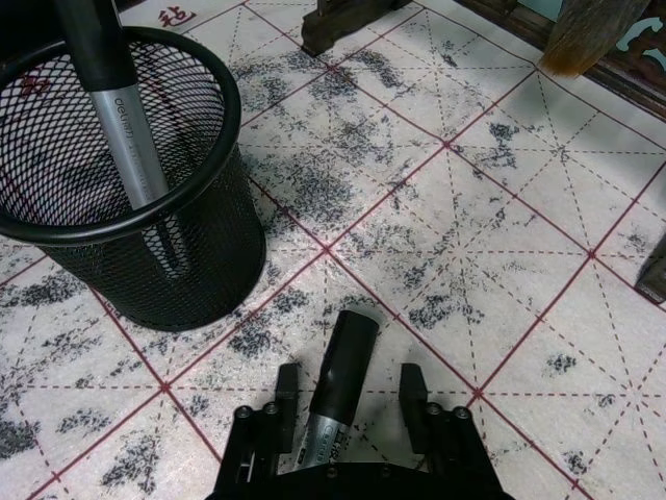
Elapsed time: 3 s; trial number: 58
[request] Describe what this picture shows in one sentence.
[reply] A gripper is positioned over a marker on a white mat with red grid lines and dark ink smudges, next to a black mesh cup with another marker in it.
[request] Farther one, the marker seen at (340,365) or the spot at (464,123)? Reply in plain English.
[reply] The spot at (464,123) is the more distant one.
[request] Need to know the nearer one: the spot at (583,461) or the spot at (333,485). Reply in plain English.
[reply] The spot at (333,485) is in front.
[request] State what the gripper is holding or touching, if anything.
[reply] The gripper does not appear to be holding anything; its jaws are open on either side of a marker.
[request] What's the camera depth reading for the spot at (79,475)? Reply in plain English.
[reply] Looks like 16.6 cm.
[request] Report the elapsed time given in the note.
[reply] 3 s
